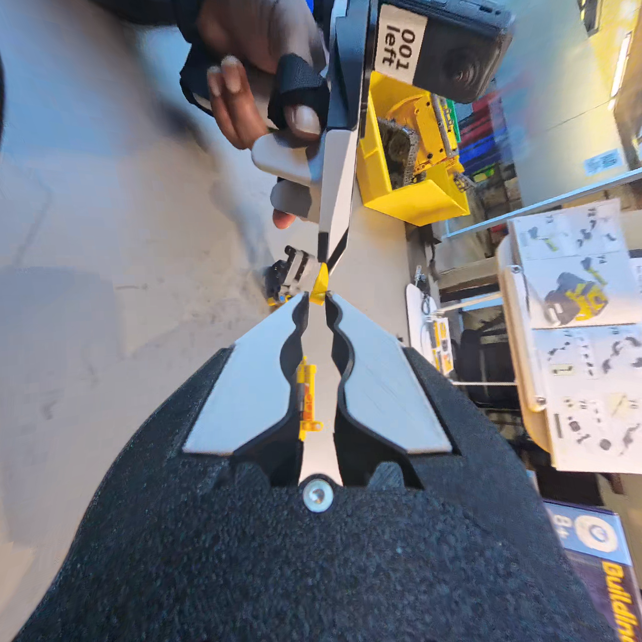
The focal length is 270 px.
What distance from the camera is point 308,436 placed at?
0.822ft

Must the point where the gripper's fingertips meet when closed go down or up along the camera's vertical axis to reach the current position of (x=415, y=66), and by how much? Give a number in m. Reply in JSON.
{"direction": "up", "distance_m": 0.159}

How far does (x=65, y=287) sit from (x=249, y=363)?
0.12m

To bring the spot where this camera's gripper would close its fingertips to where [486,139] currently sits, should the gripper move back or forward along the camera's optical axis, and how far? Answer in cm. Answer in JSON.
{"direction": "forward", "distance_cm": 394.9}

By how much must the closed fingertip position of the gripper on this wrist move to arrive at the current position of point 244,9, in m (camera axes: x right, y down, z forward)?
(-0.044, -0.164, 0.002)

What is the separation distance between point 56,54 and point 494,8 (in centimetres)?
24.8

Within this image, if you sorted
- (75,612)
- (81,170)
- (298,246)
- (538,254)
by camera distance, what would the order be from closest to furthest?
(75,612), (81,170), (298,246), (538,254)

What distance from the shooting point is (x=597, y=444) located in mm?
347

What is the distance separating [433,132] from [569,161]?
14.603 feet

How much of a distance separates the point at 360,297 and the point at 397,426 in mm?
305

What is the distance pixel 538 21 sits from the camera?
12.055 feet

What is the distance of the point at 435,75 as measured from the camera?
183 millimetres

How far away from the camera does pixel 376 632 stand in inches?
1.46

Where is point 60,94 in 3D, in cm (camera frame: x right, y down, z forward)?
(-14.4, -12.5, 14.9)

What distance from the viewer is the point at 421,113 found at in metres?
0.40

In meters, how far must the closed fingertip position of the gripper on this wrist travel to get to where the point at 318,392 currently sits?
0.15

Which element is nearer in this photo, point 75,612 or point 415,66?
point 75,612

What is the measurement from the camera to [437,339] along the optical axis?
0.56m

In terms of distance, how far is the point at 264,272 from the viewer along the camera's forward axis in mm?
243

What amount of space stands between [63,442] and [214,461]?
0.12m

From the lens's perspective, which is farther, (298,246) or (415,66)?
(298,246)

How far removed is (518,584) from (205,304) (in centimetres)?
19.8

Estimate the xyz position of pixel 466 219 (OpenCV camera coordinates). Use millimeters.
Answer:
(2419, -1676, 4464)

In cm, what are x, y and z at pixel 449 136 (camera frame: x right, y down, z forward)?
(20.5, -29.4, 43.0)

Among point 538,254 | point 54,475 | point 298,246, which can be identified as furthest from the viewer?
point 538,254

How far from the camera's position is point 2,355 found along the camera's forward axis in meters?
0.12

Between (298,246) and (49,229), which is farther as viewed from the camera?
(298,246)
